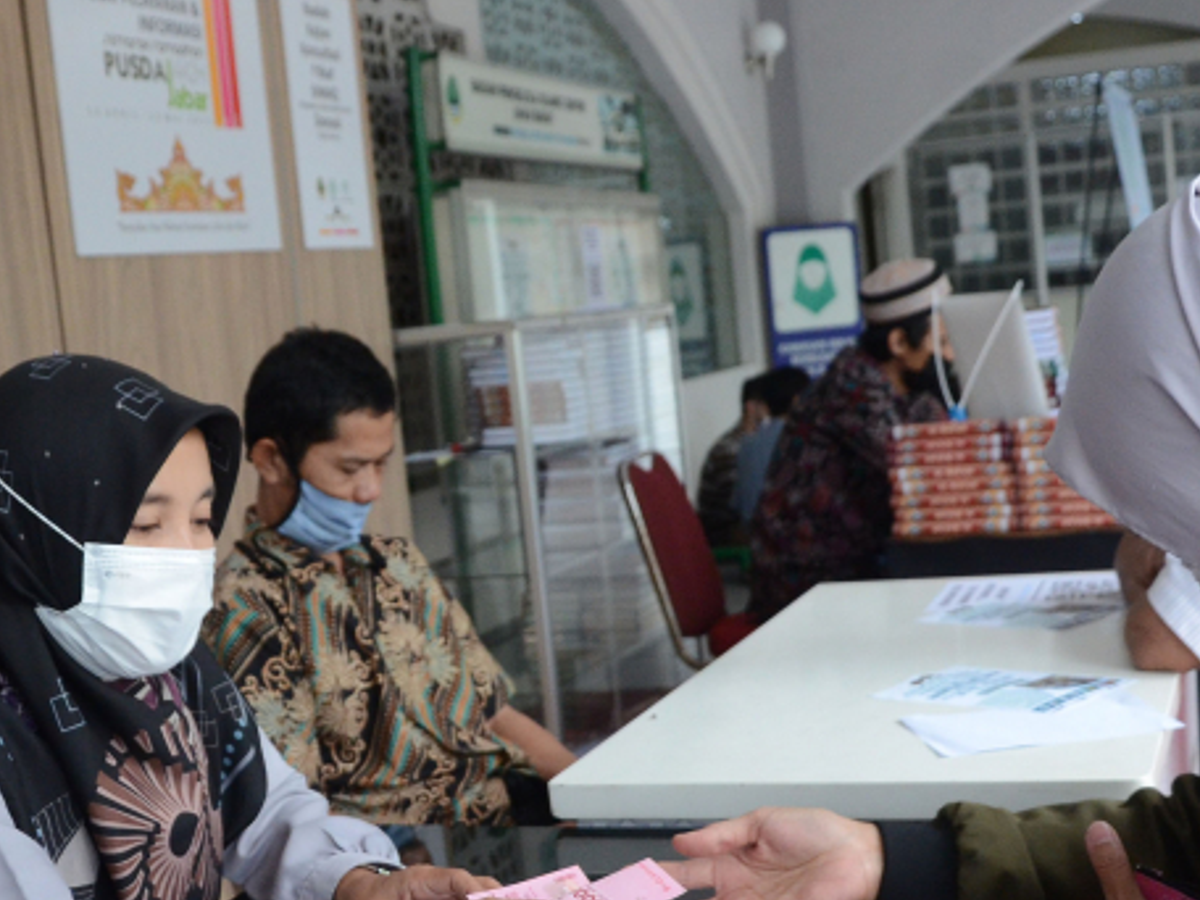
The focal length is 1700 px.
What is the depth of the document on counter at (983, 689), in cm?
230.5
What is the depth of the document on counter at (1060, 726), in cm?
207.6
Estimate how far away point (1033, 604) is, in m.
2.93
